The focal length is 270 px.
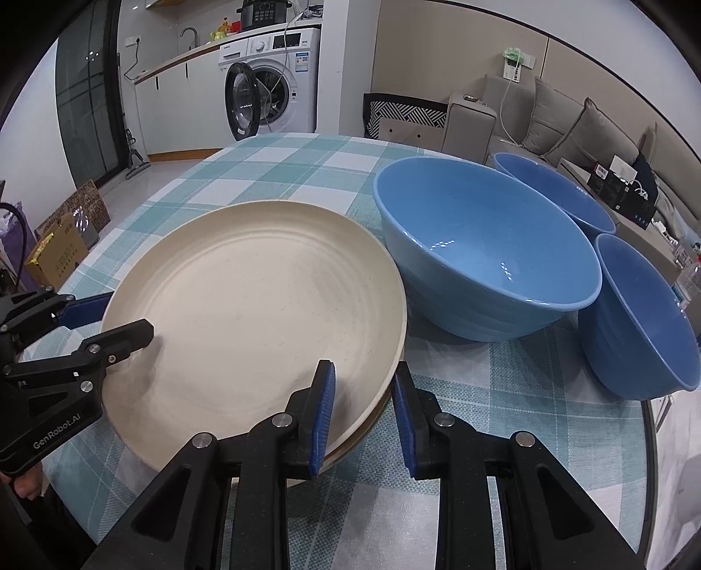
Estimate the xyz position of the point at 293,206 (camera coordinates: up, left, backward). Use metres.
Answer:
(0.074, 0.053, -0.191)

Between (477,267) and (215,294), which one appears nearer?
(215,294)

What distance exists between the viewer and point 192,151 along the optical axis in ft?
4.957

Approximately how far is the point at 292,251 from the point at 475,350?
15.4 centimetres

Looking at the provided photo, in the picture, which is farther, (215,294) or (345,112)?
(345,112)

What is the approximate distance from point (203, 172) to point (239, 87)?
1.174m

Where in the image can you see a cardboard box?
(57, 259)

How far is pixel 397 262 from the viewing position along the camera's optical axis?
147 mm

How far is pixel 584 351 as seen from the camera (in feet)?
0.615

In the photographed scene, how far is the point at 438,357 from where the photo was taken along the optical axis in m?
0.179

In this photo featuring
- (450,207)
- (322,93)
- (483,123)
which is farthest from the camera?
(322,93)

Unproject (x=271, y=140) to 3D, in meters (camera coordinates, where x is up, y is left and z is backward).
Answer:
(0.343, 0.193, -0.467)

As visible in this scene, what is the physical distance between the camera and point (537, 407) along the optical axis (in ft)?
0.509

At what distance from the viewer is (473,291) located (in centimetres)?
10.8

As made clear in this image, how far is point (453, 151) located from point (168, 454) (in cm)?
114.5

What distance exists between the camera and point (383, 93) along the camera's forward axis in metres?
1.336

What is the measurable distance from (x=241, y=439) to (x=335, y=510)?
8.3cm

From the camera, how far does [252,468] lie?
0.054 m
